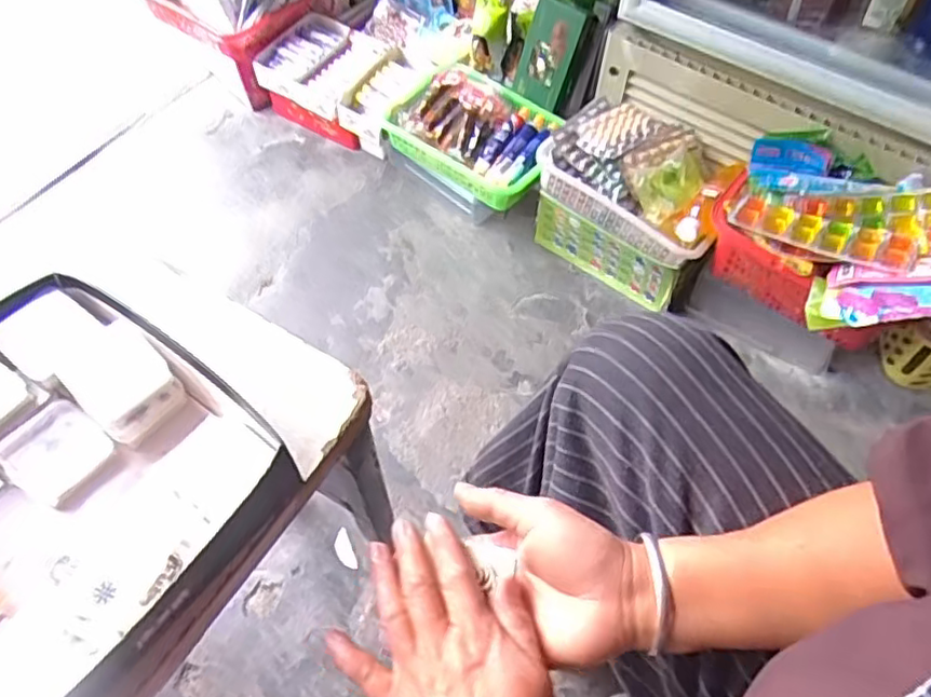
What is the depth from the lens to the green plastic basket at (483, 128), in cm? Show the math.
Edge pixels: (397, 102), (538, 181)
Actual span across the line of sight ≈ 26.4 cm
Span in pixels = √((538 − 397)² + (181 − 102)²) = 162 px
Focal length ≈ 690 px
Distance from the camera = focal length × actual span ÷ span in pixels = 690 × 26.4 ÷ 162 = 112.4 cm
